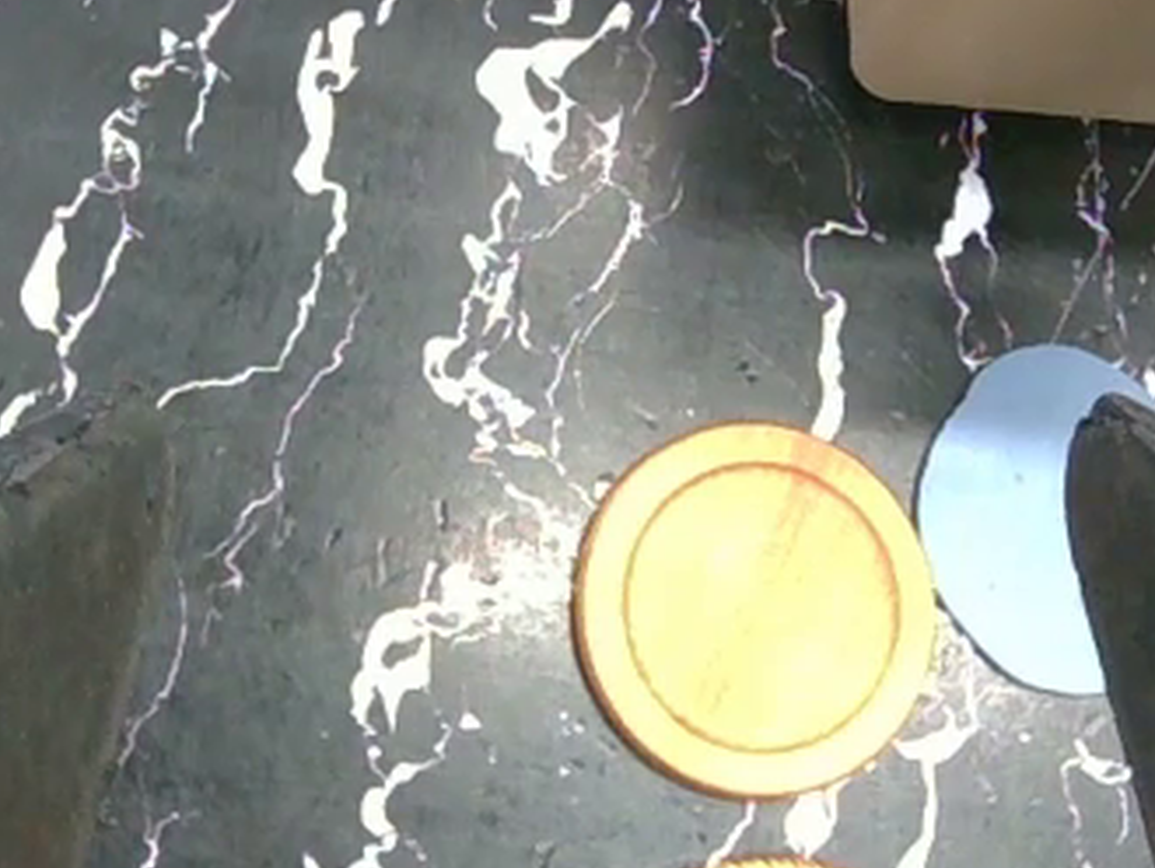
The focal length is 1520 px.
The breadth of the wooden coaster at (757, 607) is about 3.6 inches.
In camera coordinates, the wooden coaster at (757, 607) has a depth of 14.5 inches.
